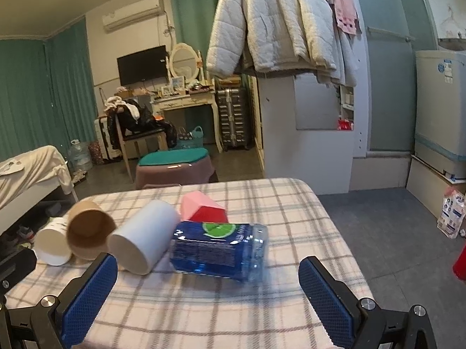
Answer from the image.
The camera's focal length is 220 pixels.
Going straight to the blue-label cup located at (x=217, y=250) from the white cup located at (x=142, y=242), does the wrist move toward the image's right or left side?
right
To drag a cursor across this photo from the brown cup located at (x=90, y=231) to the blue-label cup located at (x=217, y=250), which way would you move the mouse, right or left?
right
